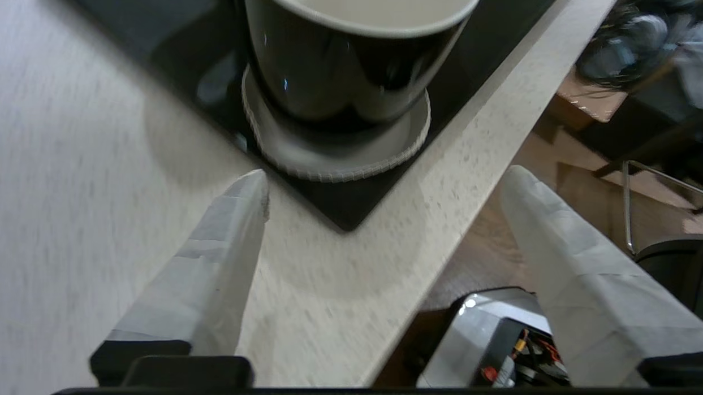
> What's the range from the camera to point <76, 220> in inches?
7.0
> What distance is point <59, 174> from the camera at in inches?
7.3
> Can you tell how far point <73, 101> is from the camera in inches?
8.0
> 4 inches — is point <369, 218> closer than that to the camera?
no
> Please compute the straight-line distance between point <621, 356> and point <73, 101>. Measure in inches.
10.3
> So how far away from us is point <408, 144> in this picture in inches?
8.1
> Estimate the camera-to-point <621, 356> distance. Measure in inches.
2.8
